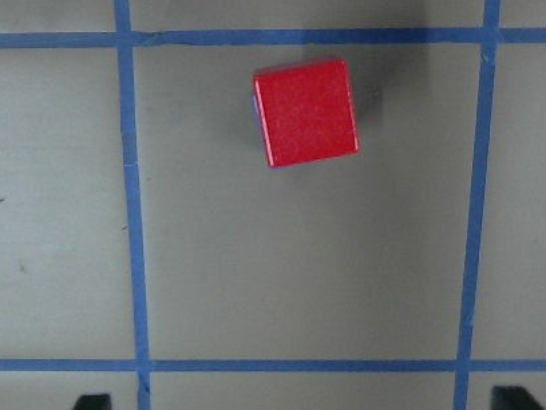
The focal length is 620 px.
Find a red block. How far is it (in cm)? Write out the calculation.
Position in the image: (304, 98)
Endpoints: (298, 63), (315, 159)
Size in the image = √((315 − 298)² + (159 − 63)²) = 97 px
True size ≈ 5.8 cm
Distance = focal length × true size / size in the image = 620 × 5.8 / 97 = 37.1 cm
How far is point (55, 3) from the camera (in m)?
0.403
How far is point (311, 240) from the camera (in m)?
0.439
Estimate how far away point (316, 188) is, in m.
0.430
